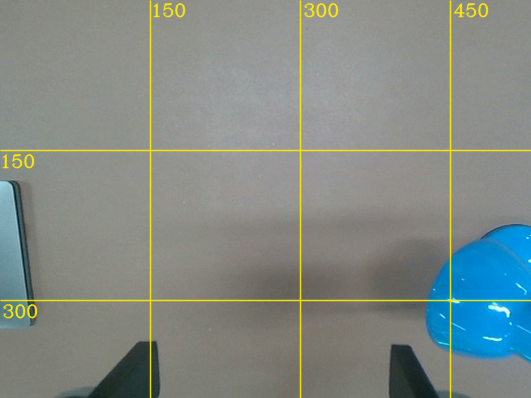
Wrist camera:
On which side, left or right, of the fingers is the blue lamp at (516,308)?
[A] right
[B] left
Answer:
[A] right
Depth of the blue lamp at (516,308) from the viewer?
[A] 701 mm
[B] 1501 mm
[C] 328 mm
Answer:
[C] 328 mm
